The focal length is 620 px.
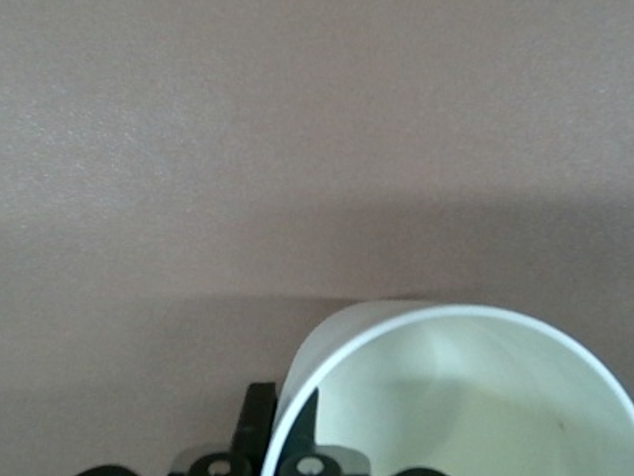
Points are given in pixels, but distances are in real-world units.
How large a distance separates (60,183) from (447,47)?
13.4 cm

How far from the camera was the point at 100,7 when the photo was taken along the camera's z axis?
197mm

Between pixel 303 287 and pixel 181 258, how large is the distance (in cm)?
4.1

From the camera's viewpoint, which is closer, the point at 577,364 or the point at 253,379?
the point at 577,364

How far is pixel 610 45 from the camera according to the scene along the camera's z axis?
20.0 cm

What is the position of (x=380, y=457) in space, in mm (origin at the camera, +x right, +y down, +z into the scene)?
(20, 70, 200)

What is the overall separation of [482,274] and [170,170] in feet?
0.353

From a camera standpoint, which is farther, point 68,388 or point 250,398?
point 68,388

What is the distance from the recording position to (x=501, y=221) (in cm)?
20.4

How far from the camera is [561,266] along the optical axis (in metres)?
0.205

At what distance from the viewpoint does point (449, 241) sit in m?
0.204

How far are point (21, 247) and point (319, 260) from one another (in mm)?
97

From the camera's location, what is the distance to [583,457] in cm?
15.1

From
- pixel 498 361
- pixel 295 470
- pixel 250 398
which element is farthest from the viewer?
pixel 498 361

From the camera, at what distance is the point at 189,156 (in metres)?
0.201

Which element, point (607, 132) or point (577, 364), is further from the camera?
point (607, 132)

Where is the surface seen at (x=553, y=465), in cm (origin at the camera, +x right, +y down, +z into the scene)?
(6.1, 5.9, 16.2)

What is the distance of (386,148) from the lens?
201 mm

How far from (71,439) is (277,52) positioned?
144 mm

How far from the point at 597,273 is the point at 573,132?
1.86 inches

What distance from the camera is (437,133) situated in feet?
0.660

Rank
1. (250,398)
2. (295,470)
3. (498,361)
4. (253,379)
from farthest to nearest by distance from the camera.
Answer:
(253,379)
(498,361)
(250,398)
(295,470)

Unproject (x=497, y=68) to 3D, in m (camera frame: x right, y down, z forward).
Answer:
(0.059, -0.056, 0.200)
